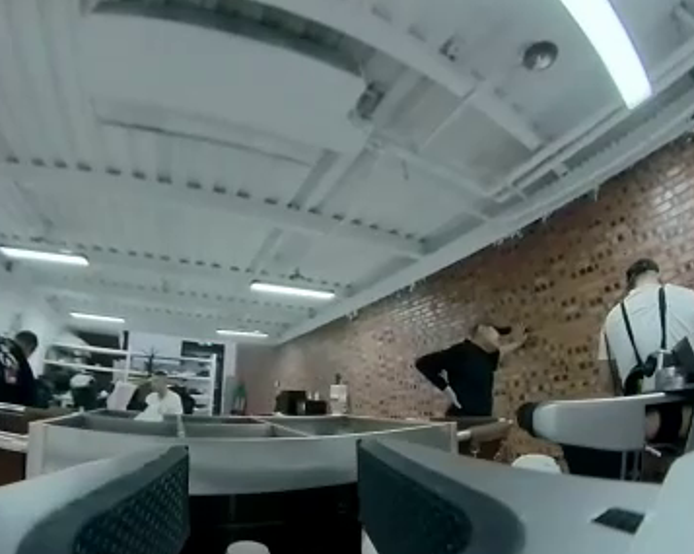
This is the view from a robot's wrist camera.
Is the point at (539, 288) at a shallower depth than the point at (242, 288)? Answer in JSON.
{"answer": true}
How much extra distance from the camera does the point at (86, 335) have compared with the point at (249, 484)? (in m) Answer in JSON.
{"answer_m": 3.07}
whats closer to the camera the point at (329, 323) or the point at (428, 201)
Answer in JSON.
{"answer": "point at (428, 201)"}
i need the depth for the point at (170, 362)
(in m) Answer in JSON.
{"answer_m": 3.93}
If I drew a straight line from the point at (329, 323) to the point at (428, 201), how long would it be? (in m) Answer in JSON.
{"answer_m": 3.12}
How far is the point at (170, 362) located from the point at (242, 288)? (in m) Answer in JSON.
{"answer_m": 1.69}
